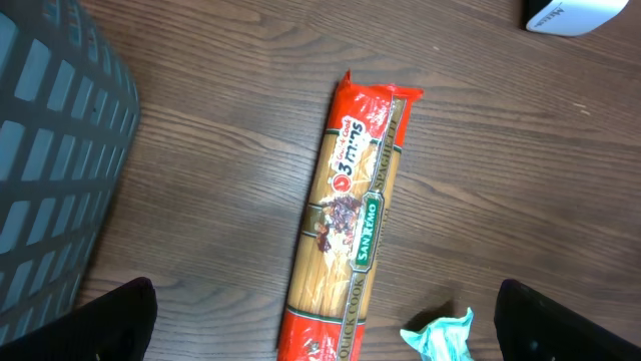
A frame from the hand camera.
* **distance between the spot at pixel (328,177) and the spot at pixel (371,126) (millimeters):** 65
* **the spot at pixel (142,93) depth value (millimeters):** 319
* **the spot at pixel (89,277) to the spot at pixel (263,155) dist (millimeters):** 204
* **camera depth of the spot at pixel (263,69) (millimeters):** 339
